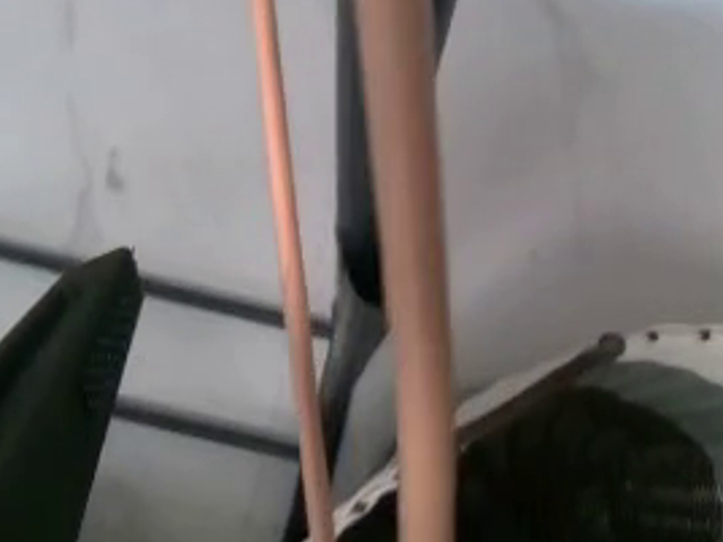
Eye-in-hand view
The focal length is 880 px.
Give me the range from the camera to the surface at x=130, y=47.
Looks like 110.7 centimeters.
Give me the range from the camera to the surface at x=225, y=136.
Looks like 109.2 centimeters.
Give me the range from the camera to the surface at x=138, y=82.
Looks like 109.9 centimeters.
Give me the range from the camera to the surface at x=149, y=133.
Looks like 108.7 centimeters.
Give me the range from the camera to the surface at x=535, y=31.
Looks like 114.4 centimeters.
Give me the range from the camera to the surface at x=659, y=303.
Looks like 108.3 centimeters.
